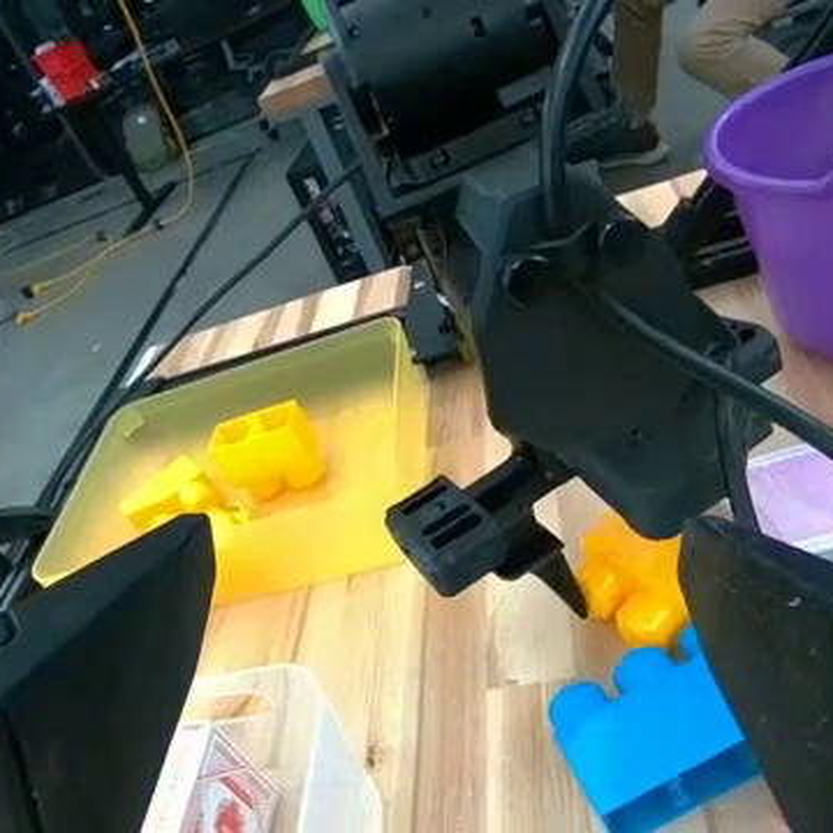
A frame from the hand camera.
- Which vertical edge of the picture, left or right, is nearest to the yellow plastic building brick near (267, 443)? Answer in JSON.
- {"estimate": "left"}
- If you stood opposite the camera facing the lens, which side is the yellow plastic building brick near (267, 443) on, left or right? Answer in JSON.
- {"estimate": "right"}
